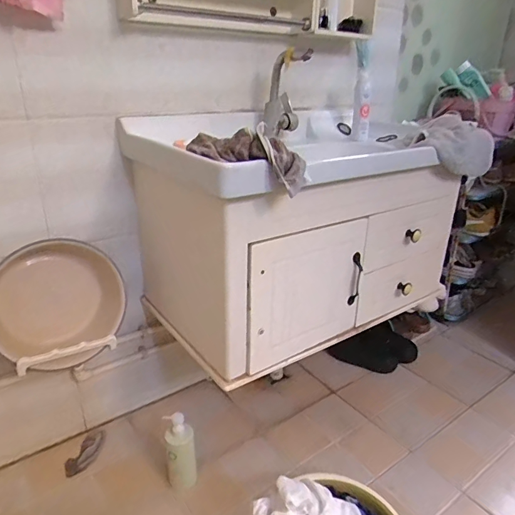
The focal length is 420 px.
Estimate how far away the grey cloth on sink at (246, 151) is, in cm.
75.1
